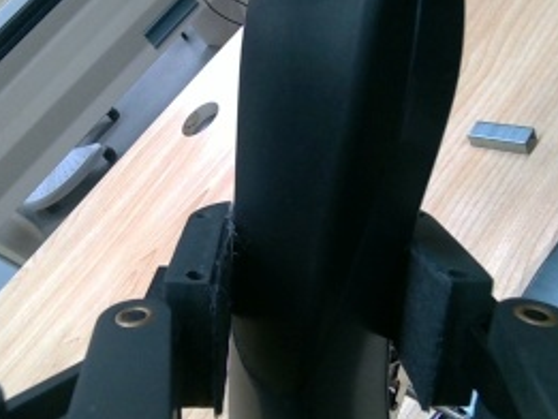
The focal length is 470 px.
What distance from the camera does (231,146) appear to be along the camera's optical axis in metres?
0.44

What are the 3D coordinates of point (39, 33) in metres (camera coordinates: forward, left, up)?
(1.289, 0.683, 0.503)

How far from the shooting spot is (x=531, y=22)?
1.106 ft

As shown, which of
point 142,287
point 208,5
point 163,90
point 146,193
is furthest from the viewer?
point 163,90

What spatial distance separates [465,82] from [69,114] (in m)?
1.36

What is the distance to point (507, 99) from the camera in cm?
30.8

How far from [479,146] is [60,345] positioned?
372mm

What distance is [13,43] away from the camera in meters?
0.98

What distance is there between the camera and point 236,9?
61.69 inches

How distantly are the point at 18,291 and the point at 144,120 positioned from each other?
5.210 ft

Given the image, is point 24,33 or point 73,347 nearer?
point 73,347

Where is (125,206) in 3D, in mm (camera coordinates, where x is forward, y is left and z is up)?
(482, 163, 3)

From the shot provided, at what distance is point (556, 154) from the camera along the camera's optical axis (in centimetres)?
26.7

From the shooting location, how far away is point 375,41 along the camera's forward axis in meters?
0.06

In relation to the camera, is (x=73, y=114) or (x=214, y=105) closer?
(x=214, y=105)

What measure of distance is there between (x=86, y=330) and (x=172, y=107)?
0.29 metres

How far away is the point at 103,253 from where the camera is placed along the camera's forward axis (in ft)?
1.48

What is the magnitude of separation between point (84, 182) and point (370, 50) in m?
2.02

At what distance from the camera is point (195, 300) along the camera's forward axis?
0.235 ft

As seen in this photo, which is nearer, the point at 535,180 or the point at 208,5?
the point at 535,180

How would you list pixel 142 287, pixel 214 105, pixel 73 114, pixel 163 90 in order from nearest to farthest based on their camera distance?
pixel 142 287
pixel 214 105
pixel 73 114
pixel 163 90

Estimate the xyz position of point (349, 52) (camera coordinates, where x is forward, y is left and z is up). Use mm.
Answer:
(66, -10, 22)

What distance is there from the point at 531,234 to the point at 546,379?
8.49 inches
